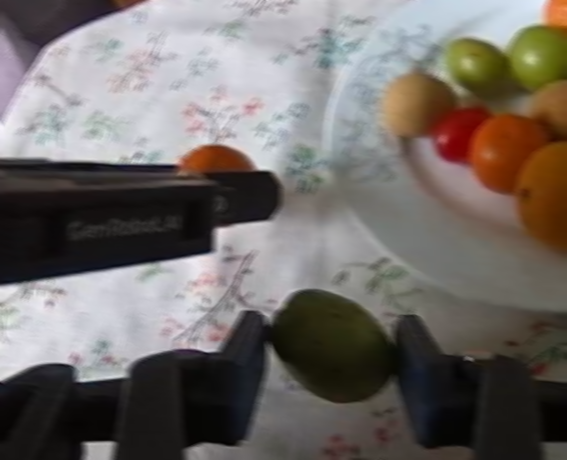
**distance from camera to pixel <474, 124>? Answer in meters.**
0.223 m

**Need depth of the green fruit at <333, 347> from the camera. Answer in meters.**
0.132 m

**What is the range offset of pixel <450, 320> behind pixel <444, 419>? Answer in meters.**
0.106 m

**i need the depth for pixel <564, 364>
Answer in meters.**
0.175 m

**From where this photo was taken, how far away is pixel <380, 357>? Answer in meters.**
0.132 m

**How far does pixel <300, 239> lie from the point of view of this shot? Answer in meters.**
0.251 m

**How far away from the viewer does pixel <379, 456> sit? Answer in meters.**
0.185 m

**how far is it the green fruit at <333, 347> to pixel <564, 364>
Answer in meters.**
0.090 m

